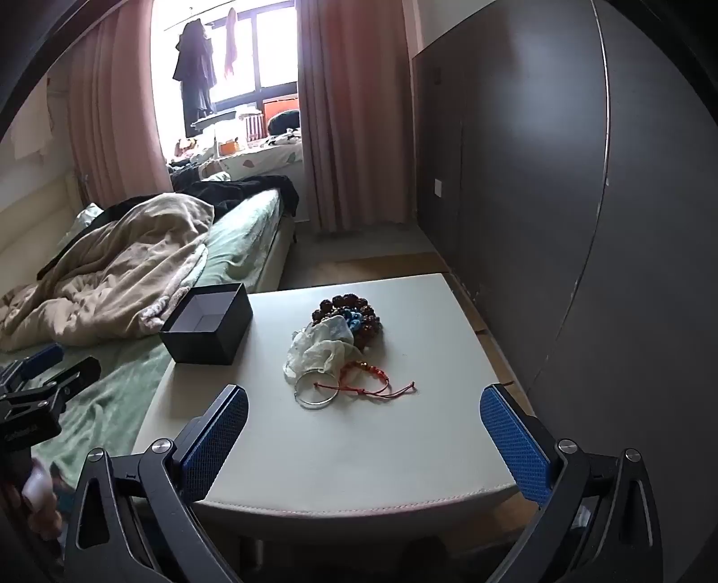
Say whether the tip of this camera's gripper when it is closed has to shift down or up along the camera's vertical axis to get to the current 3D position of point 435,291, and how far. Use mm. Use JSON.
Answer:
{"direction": "up", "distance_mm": 64}

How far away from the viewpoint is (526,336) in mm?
734

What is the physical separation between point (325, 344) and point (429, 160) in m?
1.429

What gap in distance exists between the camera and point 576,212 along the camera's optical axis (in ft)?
1.489

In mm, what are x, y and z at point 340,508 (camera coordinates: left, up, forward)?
(19, -170, 190)

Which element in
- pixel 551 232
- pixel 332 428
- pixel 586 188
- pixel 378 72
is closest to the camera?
pixel 332 428

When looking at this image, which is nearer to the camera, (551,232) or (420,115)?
(551,232)

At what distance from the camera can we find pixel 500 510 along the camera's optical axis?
47.6cm

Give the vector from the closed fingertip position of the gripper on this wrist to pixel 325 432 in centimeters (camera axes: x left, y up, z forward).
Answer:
(3.9, -8.9, 12.9)

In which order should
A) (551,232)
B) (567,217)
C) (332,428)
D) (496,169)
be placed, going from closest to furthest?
(332,428), (567,217), (551,232), (496,169)

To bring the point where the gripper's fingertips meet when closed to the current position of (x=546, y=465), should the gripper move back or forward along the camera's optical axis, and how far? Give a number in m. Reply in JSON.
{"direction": "back", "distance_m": 0.074}

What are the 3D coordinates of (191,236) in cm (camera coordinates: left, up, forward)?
(48.8, 20.7, 66.2)

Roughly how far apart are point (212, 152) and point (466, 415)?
8.483 feet

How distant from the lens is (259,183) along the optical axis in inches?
47.31

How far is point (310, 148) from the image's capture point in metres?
1.415

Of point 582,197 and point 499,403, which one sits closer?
point 499,403

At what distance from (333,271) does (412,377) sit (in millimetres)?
1172

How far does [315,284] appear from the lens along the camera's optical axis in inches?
52.43

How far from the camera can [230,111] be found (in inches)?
54.42

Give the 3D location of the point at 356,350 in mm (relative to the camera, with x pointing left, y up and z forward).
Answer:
(8, -50, 331)

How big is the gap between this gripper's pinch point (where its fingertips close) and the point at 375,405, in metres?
0.168

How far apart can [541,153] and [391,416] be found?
710 millimetres

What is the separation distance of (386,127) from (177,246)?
135.3cm

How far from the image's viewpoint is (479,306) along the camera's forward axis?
1.059m

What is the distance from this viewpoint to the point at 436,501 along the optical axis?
18.8 cm

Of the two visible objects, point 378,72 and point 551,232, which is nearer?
point 551,232

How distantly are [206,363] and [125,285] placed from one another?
1.073 feet
